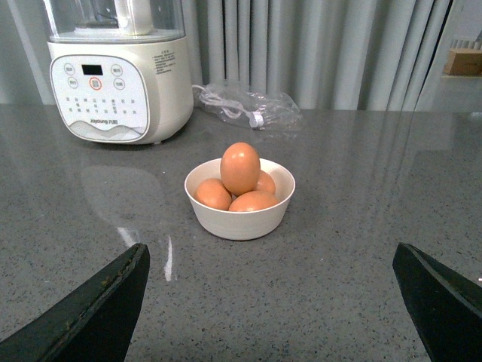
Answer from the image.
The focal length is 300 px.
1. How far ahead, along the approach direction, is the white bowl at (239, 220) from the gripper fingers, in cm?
15.8
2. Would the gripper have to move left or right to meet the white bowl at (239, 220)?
left
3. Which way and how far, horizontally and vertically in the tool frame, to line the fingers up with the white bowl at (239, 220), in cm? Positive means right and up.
[-1.0, -10.6]
